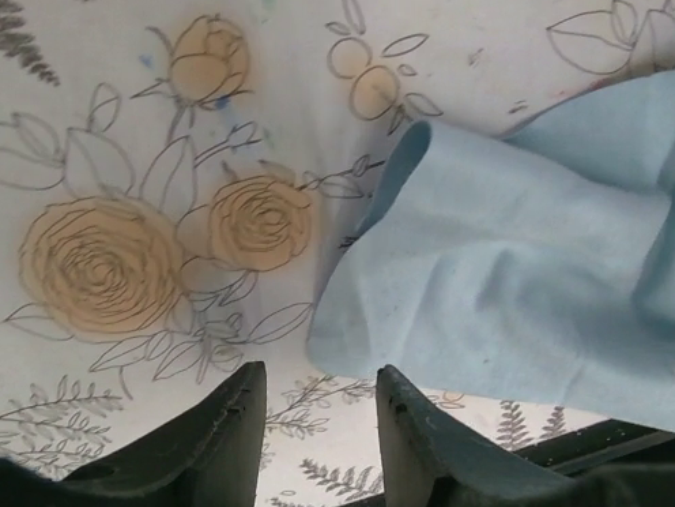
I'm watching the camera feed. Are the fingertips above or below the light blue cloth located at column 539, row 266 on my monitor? below
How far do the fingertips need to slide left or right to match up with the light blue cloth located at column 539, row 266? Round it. 7 cm to the right
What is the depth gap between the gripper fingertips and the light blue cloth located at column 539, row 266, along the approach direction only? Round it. around 3 cm
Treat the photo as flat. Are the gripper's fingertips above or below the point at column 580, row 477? above
